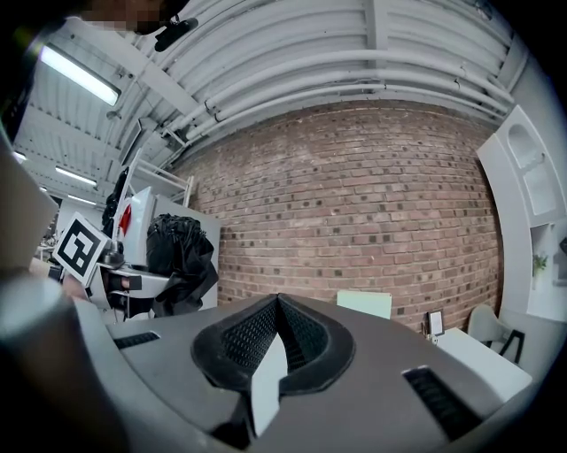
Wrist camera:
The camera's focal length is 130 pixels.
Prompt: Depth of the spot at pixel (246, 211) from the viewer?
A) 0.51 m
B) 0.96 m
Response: B

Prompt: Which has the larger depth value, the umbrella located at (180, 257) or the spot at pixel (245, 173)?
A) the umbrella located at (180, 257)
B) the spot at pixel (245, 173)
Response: B

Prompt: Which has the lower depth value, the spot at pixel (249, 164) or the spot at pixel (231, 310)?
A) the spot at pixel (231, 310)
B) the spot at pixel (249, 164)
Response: A

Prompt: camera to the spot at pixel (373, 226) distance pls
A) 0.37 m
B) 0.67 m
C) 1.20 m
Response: B

